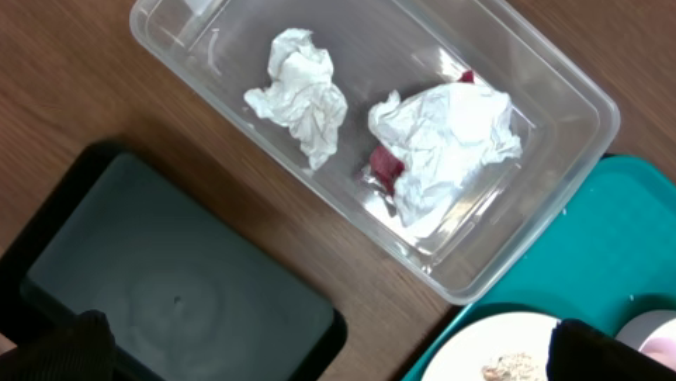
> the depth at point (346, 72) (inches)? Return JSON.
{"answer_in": 16.2}
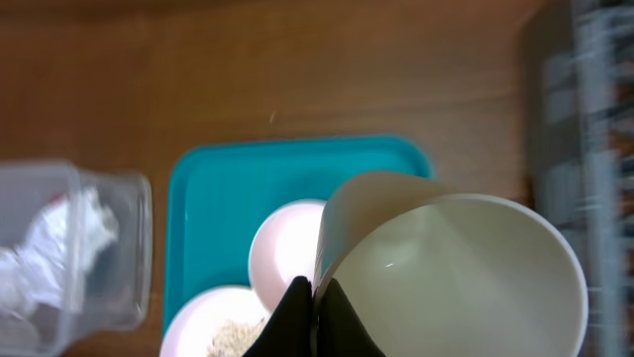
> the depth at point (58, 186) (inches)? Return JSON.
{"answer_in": 17.3}
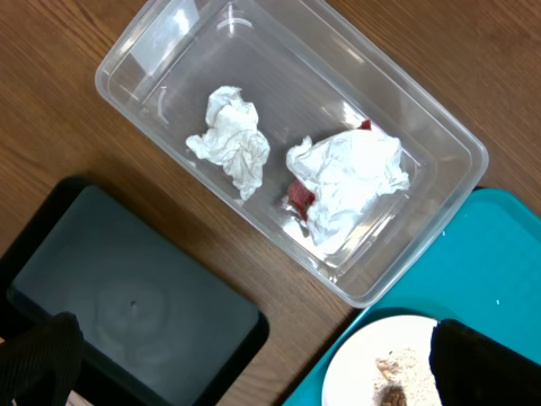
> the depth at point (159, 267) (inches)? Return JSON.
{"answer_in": 16.1}
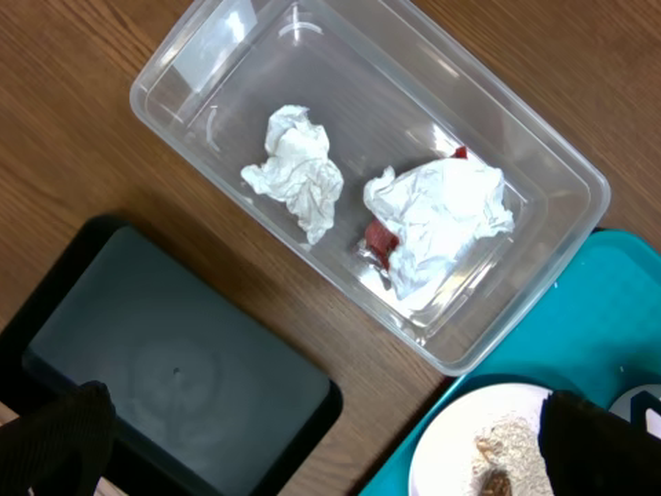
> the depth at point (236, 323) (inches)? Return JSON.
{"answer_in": 16.3}
